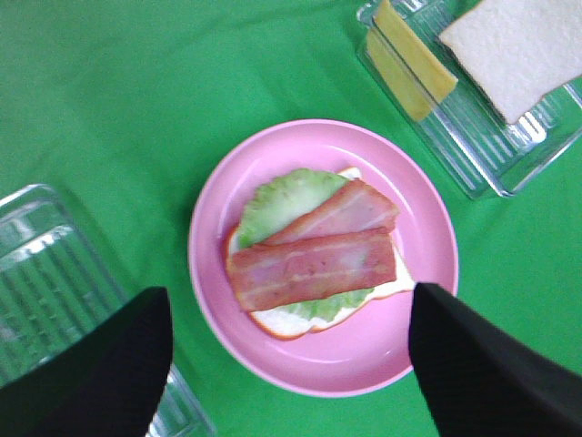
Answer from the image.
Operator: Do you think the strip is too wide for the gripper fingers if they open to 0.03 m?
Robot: yes
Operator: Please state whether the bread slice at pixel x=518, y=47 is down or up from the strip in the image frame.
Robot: up
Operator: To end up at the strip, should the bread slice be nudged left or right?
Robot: left
